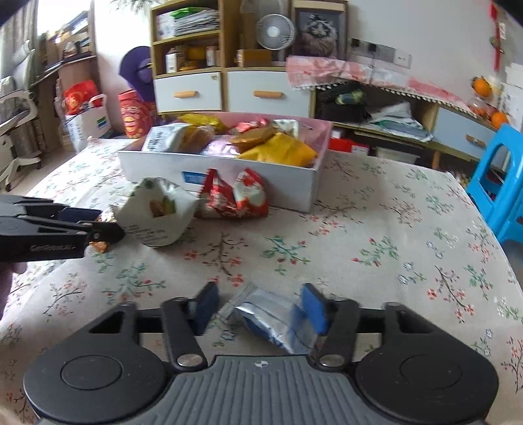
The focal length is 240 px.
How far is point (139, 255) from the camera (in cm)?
19.0
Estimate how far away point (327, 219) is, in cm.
23.0
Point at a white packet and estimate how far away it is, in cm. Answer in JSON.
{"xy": [159, 210], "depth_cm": 17.3}
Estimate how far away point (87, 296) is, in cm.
15.7
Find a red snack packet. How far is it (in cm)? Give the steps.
Pixel: (244, 199)
Endpoints: (200, 193), (265, 193)
Size in the image = 265 - 200 = 65 px
Physical size ≈ 5.8 cm
Depth = focal length × physical size / size in the image = 240 × 5.8 / 65 = 21.4 cm
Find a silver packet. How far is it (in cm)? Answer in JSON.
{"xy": [269, 314], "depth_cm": 11.5}
